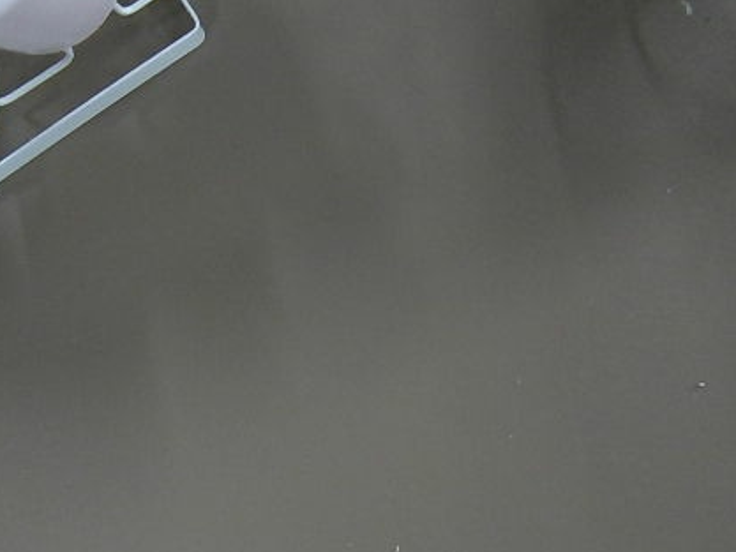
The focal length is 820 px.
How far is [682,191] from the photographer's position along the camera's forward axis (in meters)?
0.389

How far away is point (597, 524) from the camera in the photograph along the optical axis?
37.3cm

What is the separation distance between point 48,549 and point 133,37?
0.244 m

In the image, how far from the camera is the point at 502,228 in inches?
15.20

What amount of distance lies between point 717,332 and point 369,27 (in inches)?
8.43

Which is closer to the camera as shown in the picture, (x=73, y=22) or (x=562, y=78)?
(x=73, y=22)

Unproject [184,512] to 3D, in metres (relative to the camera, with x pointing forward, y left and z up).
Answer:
(0.372, 0.085, -0.110)

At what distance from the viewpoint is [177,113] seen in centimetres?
39.0

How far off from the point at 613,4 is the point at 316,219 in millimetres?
171

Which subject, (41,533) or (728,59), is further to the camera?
(728,59)

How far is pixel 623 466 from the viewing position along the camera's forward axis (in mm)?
376

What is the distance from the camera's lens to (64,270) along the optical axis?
0.382 m

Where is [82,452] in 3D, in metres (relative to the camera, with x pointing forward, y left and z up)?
(0.374, 0.134, -0.082)

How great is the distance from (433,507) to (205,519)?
4.15 inches

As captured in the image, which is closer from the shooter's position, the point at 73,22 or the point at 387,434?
the point at 73,22

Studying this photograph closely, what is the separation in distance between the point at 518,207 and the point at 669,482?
0.143 meters

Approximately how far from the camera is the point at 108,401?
0.377 m

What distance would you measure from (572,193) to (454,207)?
0.055m

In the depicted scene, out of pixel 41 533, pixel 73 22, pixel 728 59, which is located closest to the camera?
pixel 73 22

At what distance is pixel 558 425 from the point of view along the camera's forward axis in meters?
0.377

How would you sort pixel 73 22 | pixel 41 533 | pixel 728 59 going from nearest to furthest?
pixel 73 22 < pixel 41 533 < pixel 728 59

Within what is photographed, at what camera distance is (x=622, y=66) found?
394mm

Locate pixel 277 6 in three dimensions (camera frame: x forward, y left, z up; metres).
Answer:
(0.396, 0.043, 0.127)
